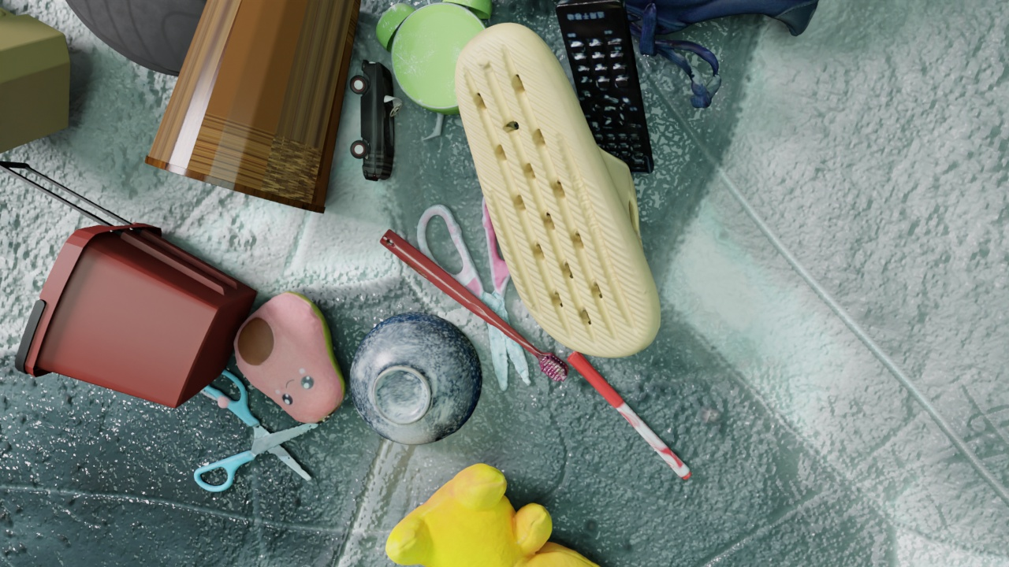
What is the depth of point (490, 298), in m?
0.598
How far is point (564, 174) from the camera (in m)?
0.513
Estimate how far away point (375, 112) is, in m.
0.559
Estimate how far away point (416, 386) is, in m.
0.567
